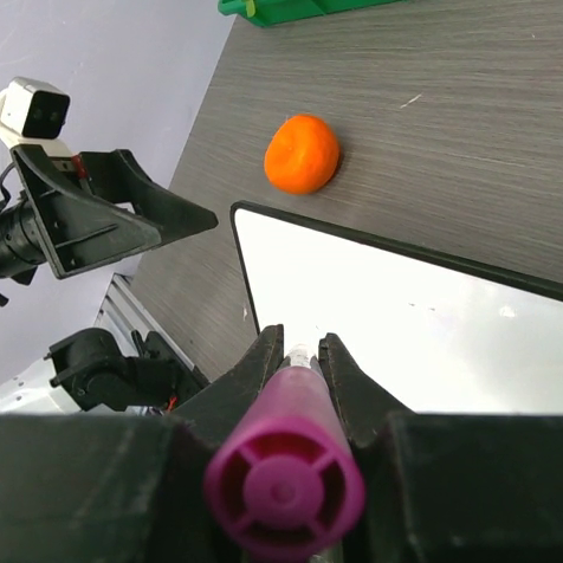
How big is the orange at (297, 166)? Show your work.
Actual size ≈ 8.0 cm
Endpoints: (285, 192), (321, 120)
Size in the image = √((321 − 285)² + (192 − 120)²) = 80 px
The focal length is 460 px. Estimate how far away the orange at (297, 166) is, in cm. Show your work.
Distance = focal length × actual size ÷ size in the image = 460 × 8.0 ÷ 80 = 46.0 cm
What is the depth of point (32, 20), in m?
0.62
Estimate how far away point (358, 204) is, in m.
0.46
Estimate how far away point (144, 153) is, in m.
0.77
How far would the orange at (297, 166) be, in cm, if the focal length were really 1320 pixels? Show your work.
Distance = focal length × actual size ÷ size in the image = 1320 × 8.0 ÷ 80 = 132.0 cm
